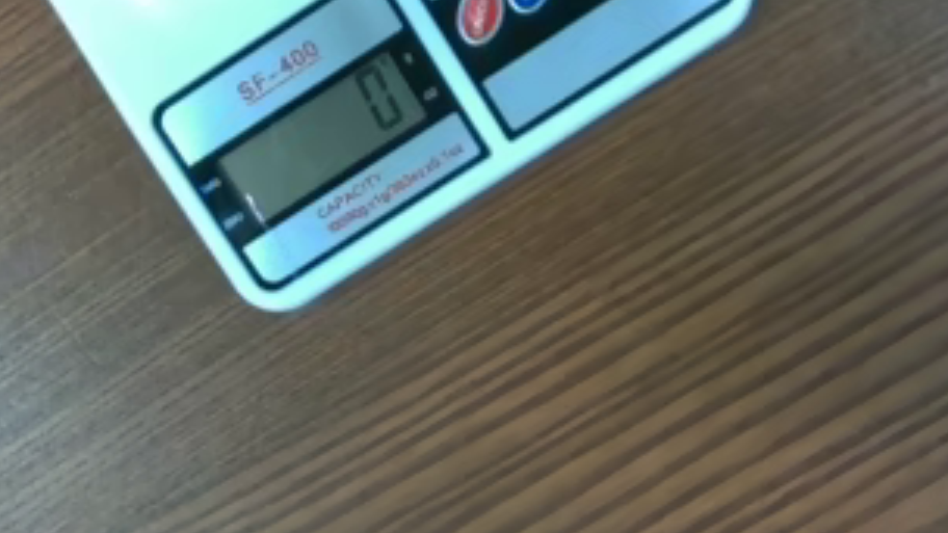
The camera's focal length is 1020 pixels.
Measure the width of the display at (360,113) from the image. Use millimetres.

19 millimetres.

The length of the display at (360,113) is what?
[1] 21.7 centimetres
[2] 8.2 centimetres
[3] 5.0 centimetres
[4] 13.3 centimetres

[3] 5.0 centimetres

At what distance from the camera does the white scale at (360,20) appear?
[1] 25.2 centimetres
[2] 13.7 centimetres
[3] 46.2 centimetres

[1] 25.2 centimetres

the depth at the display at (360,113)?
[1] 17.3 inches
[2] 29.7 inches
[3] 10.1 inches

[3] 10.1 inches

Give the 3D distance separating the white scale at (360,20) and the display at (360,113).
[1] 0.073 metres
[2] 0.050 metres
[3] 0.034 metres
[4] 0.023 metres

[4] 0.023 metres

